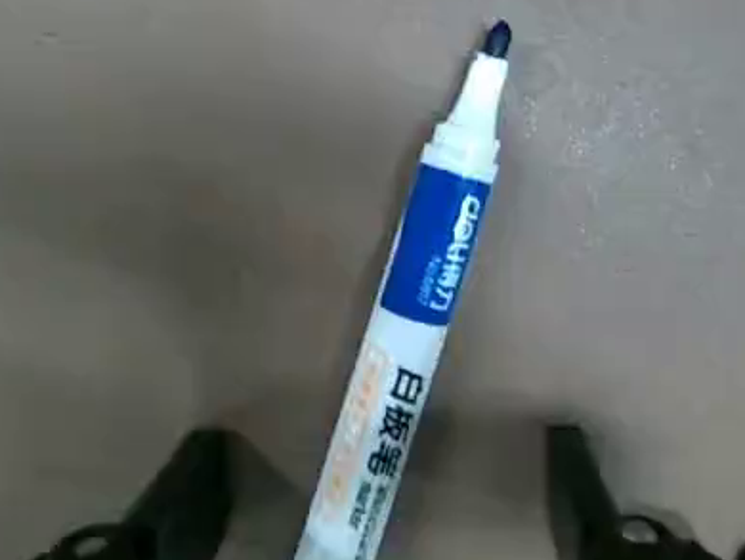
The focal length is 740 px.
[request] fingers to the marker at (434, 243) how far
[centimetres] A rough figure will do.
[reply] About 5 cm.
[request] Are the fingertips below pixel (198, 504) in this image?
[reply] No.
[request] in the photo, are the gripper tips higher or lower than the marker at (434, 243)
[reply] Lower.
